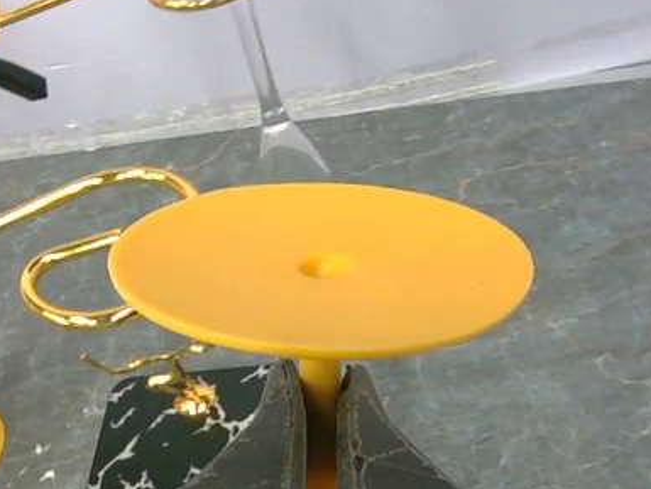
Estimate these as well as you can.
Depth to point (455,181), please. Use centimeters. No need to be exact.
The depth is 54 centimetres.
Where along the depth axis is point (401,175), counting from the camera, in centimeters? No need to be exact.
About 56 centimetres from the camera.
Which is the far one, point (88,44) or point (208,335)?
point (88,44)
